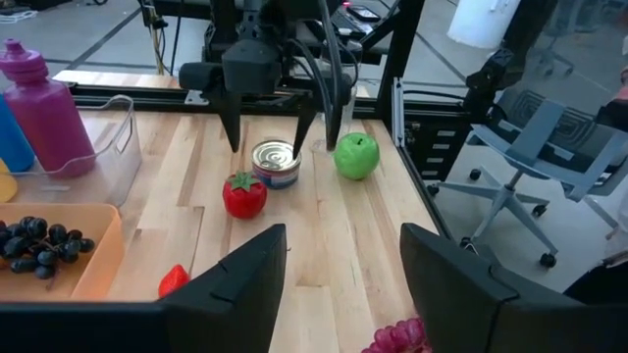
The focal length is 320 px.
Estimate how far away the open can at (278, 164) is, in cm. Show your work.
Real span ≈ 7.7 cm
Edge pixels: (252, 164), (299, 164)
Apparent span = 299 - 252 = 47 px
Distance from the camera = focal length * real span / apparent span = 320 * 7.7 / 47 = 52.4 cm
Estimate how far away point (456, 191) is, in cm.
194.0
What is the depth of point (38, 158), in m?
0.48
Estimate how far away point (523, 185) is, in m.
2.04
